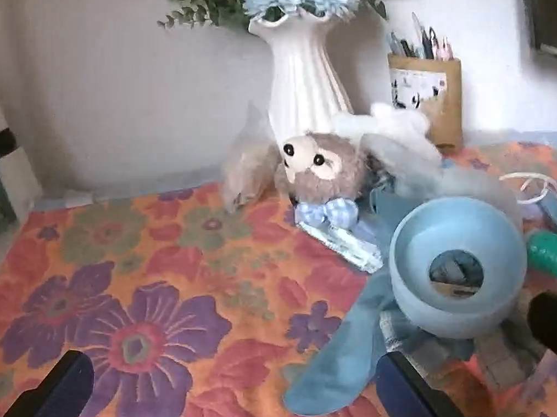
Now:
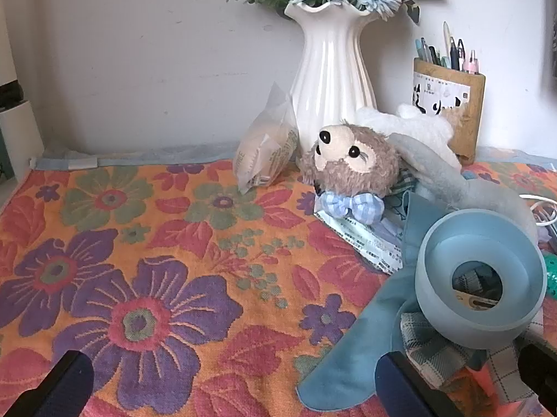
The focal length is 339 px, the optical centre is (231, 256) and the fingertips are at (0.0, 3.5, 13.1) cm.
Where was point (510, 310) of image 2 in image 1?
[491, 295]
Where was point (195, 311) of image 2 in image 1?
[187, 331]
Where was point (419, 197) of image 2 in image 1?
[392, 195]
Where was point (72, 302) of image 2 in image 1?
[75, 333]
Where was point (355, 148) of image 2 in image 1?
[319, 156]
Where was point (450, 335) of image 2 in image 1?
[430, 328]
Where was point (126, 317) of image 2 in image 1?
[124, 342]
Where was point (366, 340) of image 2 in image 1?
[350, 342]
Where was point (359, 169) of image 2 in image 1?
[326, 176]
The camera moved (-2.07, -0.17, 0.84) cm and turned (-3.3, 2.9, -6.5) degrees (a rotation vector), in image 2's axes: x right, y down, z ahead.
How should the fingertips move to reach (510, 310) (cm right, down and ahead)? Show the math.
Match in image 1: (491, 295)
Lens distortion: too large to triangulate
Depth by eye ≈ 11.2 cm
Right of the camera ≈ 12.5 cm
Down from the camera ≈ 2.4 cm
From the fingertips = (right, down, depth) - fingertips = (12.5, 2.4, 11.2) - (0.0, 3.5, 13.1) = (12.5, -1.1, -1.9) cm
Between the fingers? no
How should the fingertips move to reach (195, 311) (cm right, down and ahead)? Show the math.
Match in image 1: (187, 331)
Lens distortion: small
With the camera's turn undone = (187, 331) rotated by (3.3, -2.9, 6.5) degrees = (163, 305)
Parallax in x = 163 - 195 = -32 px
Pixels from centre = 163 - 231 = -68 px
Depth = (focal length × move right - pixels from centre × move ahead) / parallax = (339 × (-2.07) - (-68) × 0.84) / (-32) = (-701.73 - (-57.12)) / (-32) = -644.61 / (-32) = 20.1 cm
Right of the camera = (x - centre x) × depth / focal length = (195 - 231) × 20.1 / 339 = -2.1 cm
Down from the camera = (y - centre y) × depth / focal length = (311 - 256) × 20.1 / 339 = 3.3 cm
From the fingertips = (right, down, depth) - fingertips = (-2.1, 3.3, 20.1) - (0.0, 3.5, 13.1) = (-2.1, -0.2, 7.0) cm
Between the fingers? no
